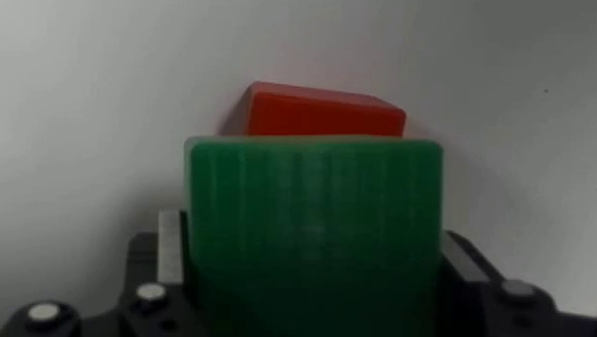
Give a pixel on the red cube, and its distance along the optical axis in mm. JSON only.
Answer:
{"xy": [325, 112], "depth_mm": 229}

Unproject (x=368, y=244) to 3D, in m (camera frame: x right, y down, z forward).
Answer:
(0.014, 0.015, 0.144)

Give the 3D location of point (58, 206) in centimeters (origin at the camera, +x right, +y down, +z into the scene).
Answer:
(-10.2, 1.6, 27.7)

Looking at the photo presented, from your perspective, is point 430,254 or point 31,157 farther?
point 31,157

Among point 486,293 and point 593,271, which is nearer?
point 486,293

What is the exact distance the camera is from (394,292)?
0.146m

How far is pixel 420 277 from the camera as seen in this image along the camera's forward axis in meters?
0.146

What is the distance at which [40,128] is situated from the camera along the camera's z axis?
0.270 m

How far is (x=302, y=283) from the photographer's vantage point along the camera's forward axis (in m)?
0.143

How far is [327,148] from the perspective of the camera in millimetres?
141

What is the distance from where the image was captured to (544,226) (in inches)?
11.65

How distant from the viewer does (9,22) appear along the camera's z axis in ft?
0.852

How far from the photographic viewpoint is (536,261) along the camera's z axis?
0.299 m

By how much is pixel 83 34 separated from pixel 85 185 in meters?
0.063

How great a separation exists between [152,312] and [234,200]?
3.1cm

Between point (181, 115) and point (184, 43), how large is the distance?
29 mm

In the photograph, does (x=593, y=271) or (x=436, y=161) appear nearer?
(x=436, y=161)

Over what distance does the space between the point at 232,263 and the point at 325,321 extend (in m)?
0.023

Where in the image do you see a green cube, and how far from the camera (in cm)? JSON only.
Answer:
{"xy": [314, 289], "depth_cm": 14.3}
